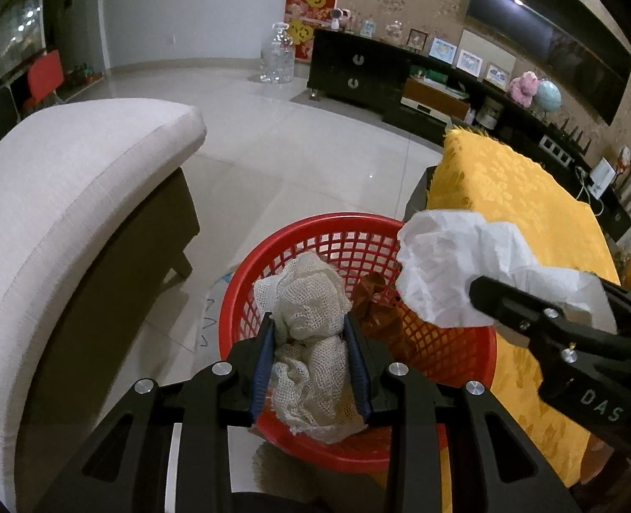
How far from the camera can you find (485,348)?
15.9 centimetres

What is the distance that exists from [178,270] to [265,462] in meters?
0.473

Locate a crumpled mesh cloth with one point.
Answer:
(310, 335)

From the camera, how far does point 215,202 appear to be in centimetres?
75.6

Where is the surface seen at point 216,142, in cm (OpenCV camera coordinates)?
(-40.7, -47.7, 95.5)

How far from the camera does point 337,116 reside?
1.186 meters

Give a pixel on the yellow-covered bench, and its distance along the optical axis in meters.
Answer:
(518, 196), 0.339 meters

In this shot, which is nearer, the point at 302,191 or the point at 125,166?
the point at 125,166

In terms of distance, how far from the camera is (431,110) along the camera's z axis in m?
1.113

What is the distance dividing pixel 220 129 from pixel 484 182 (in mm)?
1073

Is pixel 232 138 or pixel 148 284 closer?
pixel 148 284

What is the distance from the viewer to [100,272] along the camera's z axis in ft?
0.872

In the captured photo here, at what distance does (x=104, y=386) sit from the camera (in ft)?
1.035

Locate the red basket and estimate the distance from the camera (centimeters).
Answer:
[455, 356], 19.2 centimeters

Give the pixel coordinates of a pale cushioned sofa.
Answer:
[68, 196]

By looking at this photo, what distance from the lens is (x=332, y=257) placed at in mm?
259

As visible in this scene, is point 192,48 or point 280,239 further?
point 192,48

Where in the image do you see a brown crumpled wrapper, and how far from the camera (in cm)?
(374, 305), 23.8 cm

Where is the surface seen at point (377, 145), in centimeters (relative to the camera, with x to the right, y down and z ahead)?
(27.9, -49.6, 107.1)

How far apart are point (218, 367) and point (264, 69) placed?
184.1 centimetres

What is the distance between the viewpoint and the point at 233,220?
28.46 inches

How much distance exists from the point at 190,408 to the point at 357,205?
32.02 inches
